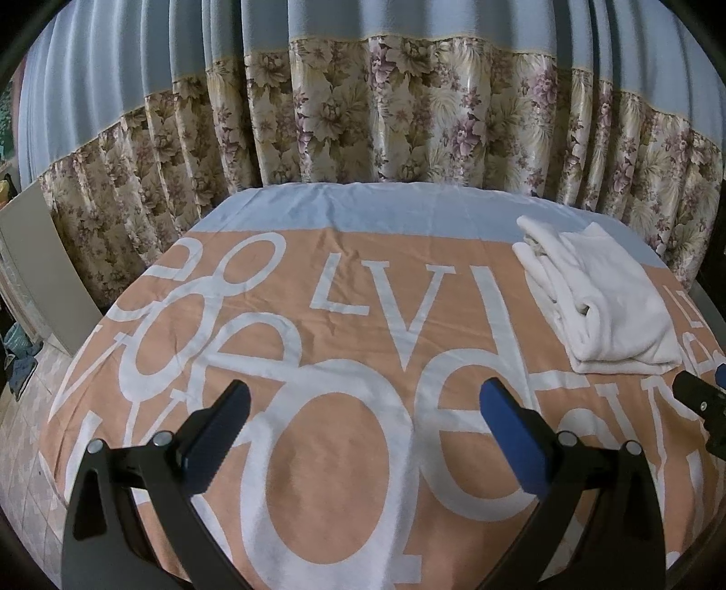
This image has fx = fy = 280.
the surface at [401, 466] z-depth:
16.0 centimetres
the surface at [530, 385] or the surface at [156, 355] in front:
the surface at [530, 385]
camera depth of the surface at [141, 169]:
78.3 centimetres
camera-to-surface at [241, 295] distance:
30.5 centimetres
